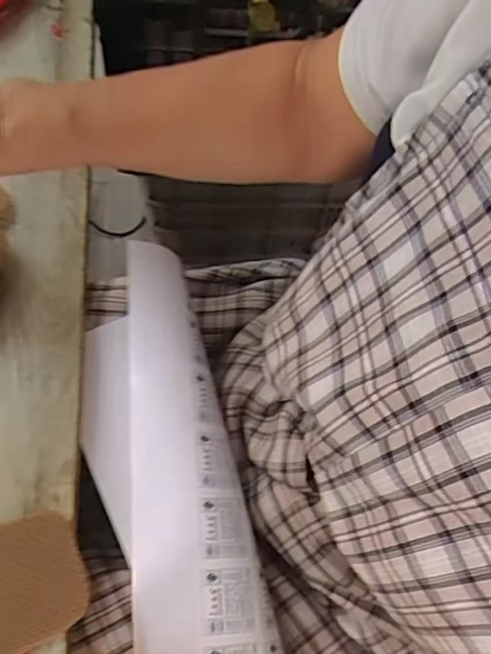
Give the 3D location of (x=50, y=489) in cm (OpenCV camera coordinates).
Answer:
(-14.3, 12.0, 40.6)

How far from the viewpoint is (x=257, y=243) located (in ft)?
3.45

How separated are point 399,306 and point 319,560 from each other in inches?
7.57

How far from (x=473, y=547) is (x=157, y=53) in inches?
23.19

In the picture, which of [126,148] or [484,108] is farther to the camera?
[126,148]

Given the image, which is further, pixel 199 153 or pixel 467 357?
pixel 199 153

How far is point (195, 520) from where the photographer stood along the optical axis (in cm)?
35.3

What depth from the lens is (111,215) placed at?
1068mm

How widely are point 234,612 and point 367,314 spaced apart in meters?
0.20

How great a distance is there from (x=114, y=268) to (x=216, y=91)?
751 millimetres

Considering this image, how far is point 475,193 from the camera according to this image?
239mm

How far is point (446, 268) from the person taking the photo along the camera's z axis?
0.792ft

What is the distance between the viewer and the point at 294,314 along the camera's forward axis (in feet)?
1.05

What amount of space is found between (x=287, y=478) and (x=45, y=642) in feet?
0.65

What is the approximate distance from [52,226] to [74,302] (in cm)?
7.5

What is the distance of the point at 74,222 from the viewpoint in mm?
501

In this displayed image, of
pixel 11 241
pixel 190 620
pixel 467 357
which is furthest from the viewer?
pixel 11 241

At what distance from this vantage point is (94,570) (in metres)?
0.42

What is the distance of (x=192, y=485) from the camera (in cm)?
36.2

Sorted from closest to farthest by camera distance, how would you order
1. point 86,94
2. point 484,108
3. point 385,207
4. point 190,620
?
point 484,108, point 385,207, point 190,620, point 86,94

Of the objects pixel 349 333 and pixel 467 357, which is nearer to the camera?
pixel 467 357

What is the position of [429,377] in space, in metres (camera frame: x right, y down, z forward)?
(0.073, 0.021, 0.224)

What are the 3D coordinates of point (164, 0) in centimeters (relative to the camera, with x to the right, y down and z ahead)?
(-7.8, -31.0, 58.5)
